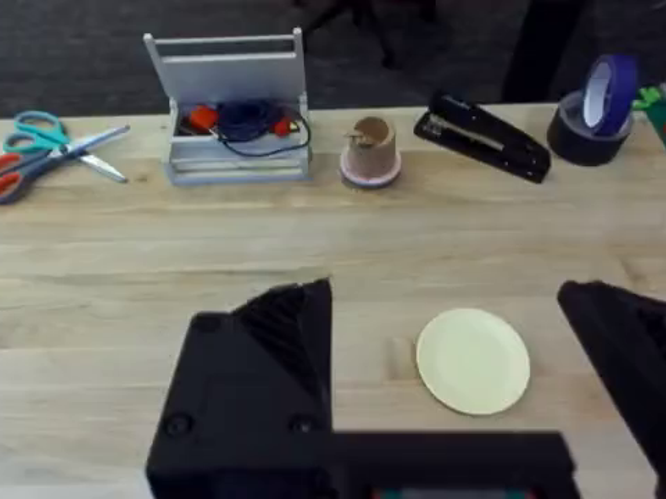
(1) How wide is the pale yellow-cream plate, so I know how far to open the claw, in cm? Format: JSON
Solution: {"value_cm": 11.5}
